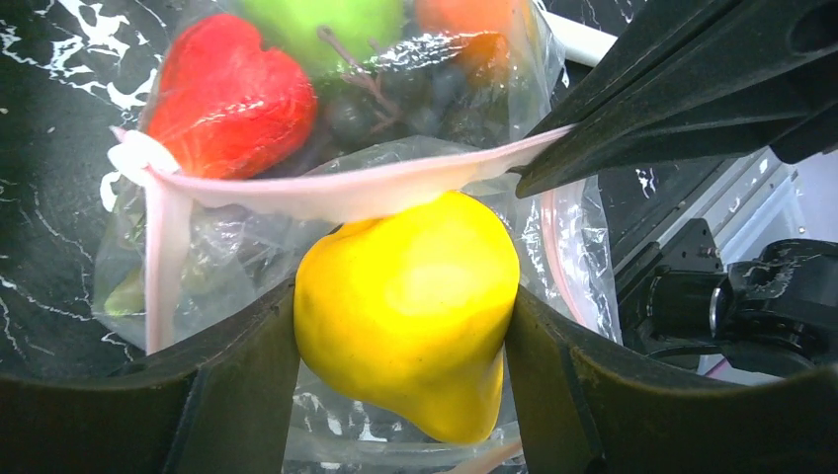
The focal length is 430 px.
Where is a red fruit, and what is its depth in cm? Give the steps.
Position in the image: (234, 116)
Opposite edges: (171, 49), (281, 159)
Span in pixels = √((281 - 171)² + (159 - 49)²) = 156 px
True span ≈ 5.8 cm
Distance from the camera = focal length × true span / span in pixels = 430 × 5.8 / 156 = 16.0 cm
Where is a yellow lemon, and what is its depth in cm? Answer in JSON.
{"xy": [405, 291], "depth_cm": 10.8}
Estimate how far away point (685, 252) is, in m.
0.404
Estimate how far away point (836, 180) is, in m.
0.482
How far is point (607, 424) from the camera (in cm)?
7.2
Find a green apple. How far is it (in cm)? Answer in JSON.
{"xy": [362, 20], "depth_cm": 17.1}
